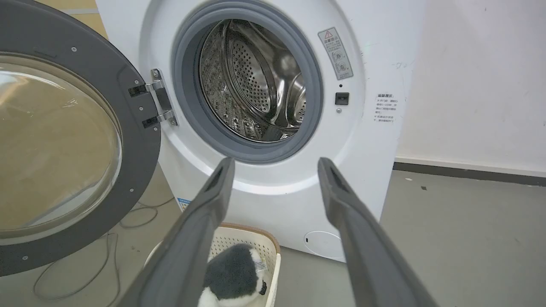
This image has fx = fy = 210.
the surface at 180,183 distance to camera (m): 0.65
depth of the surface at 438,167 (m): 0.85
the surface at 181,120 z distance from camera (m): 0.53
